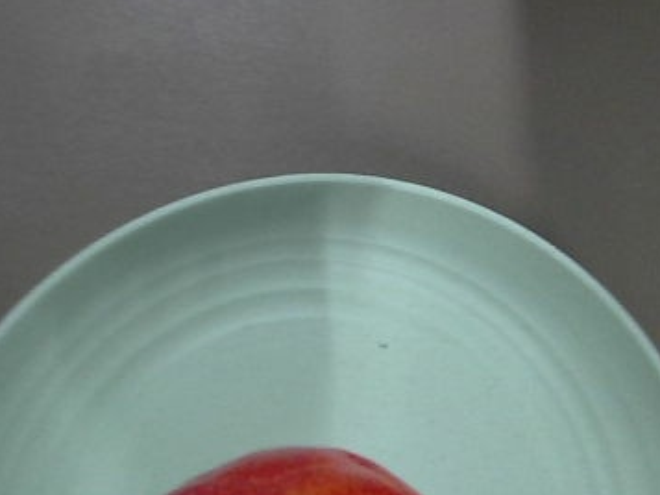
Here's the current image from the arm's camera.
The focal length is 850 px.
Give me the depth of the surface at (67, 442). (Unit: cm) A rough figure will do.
25 cm
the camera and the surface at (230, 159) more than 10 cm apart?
yes
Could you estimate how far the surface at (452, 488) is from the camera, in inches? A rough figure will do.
10 in
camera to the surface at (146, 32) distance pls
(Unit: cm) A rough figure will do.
27 cm
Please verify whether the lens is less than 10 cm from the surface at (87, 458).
no
